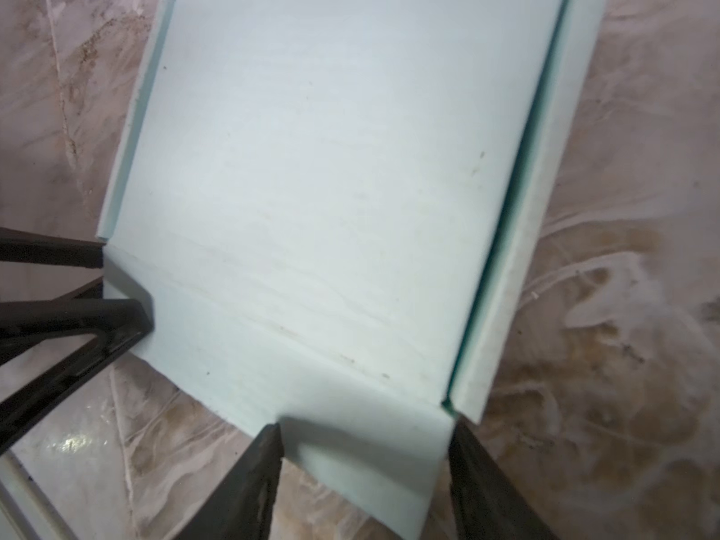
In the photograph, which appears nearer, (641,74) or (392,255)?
(392,255)

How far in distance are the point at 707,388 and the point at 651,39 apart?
11.0cm

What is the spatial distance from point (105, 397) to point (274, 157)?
0.546ft

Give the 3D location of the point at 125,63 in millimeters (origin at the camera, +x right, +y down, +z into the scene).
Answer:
(-166, -138, 217)

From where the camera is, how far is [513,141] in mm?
73

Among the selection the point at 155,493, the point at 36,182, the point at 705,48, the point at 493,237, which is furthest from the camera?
the point at 36,182

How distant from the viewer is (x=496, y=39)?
0.250 feet

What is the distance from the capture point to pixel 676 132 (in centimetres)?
9.8

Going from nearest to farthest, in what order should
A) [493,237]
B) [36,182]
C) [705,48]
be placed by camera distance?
[493,237], [705,48], [36,182]

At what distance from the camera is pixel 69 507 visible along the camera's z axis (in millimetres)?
167

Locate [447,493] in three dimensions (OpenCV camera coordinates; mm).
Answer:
(30, 72, 105)

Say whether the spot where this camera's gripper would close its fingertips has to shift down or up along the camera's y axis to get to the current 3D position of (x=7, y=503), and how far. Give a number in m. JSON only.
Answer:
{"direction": "down", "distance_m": 0.081}

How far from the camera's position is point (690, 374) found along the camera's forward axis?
8.8cm

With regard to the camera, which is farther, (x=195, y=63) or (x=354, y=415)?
(x=195, y=63)

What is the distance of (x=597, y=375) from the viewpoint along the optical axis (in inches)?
3.76

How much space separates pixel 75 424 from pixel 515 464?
0.226 metres

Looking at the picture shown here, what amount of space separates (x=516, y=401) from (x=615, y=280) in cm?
4.9

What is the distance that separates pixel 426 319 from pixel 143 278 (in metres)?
0.112

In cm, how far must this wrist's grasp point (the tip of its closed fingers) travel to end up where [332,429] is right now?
1.2

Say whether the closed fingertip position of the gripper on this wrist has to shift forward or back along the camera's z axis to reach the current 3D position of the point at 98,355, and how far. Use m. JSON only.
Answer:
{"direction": "forward", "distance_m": 0.018}

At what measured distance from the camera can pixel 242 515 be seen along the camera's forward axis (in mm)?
67

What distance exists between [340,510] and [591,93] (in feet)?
0.567

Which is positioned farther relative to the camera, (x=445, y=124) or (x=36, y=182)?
(x=36, y=182)

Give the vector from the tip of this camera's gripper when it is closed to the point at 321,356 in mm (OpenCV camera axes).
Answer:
(-12, -26, -6)

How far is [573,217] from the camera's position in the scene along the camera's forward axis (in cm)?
10.5

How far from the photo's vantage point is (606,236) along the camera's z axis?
0.101 meters

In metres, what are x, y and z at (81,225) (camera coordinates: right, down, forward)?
(-0.184, -0.028, 0.204)
